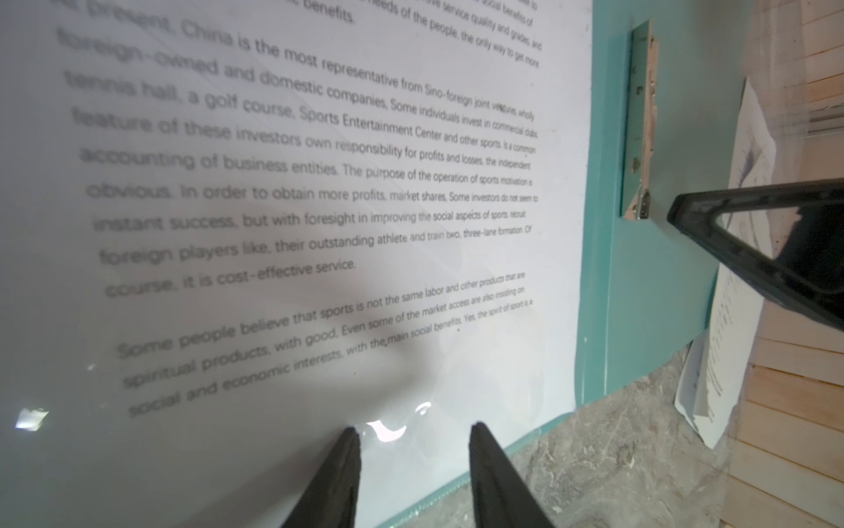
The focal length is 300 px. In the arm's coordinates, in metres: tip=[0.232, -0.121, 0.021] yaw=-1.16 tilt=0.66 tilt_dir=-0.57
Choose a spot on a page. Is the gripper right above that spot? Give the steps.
Page: at (294, 182)
Where the gripper would land: (391, 421)
Offset right in the image ≈ -0.029 m
Offset up in the image ≈ 0.074 m
Image right, in the arm's axes = (cos(yaw), sin(yaw)) = (cos(-1.16), sin(-1.16)) = (0.399, -0.917)
Image up, in the arm's axes = (-sin(yaw), cos(yaw)) = (0.917, 0.399)
Move = offset right · image right + offset up · image up = -0.029 · (0.399, -0.917) + 0.074 · (0.917, 0.399) = (0.056, 0.056) m
Target = tip + move = (0.232, -0.121) + (0.056, 0.056) = (0.288, -0.065) m
Distance to move = √(0.056² + 0.056²) = 0.079 m
Lined up (within 0.02 m)? 0.079 ≥ 0.02, so no
